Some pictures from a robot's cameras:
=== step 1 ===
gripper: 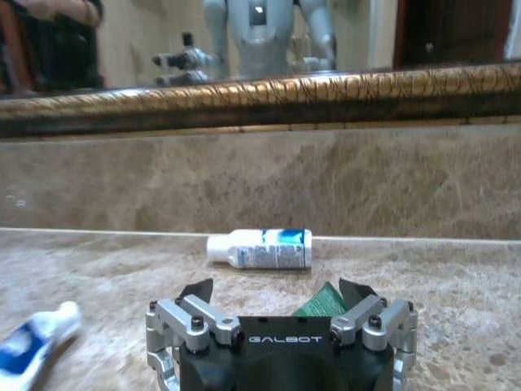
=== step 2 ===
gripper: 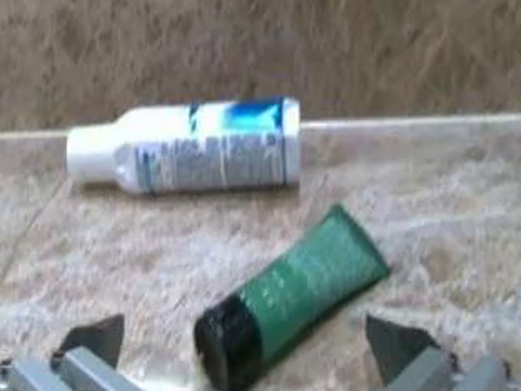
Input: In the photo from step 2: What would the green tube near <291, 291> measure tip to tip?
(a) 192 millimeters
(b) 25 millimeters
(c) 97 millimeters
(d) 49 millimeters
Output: c
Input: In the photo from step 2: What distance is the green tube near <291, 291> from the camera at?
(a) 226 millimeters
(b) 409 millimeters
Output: a
